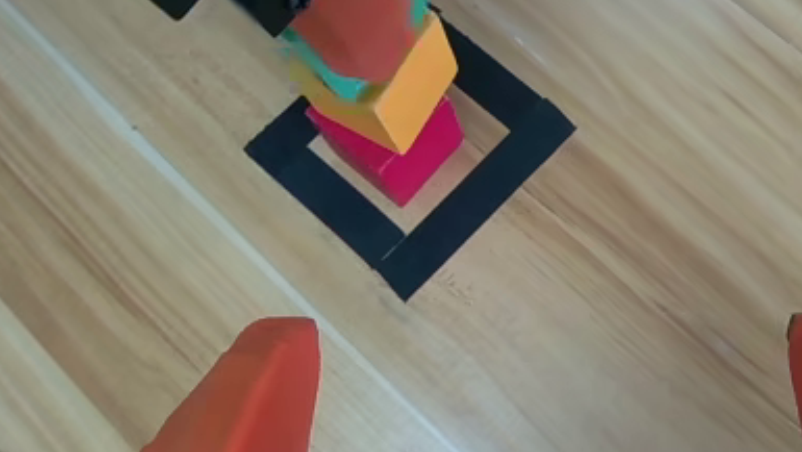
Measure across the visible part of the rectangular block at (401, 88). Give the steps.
Real size ≈ 5.1 cm
Edge pixels: (322, 116), (454, 70)
Size in pixels = √((454 - 322)² + (116 - 70)²) = 140 px
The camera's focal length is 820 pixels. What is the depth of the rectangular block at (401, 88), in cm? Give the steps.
Depth = focal length · real size / size in pixels = 820 · 5.1 / 140 = 29.9 cm
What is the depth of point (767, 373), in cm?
31.5
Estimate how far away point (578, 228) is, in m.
0.33
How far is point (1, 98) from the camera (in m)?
0.37
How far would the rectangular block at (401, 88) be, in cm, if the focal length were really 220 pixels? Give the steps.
Depth = focal length · real size / size in pixels = 220 · 5.1 / 140 = 8.0 cm
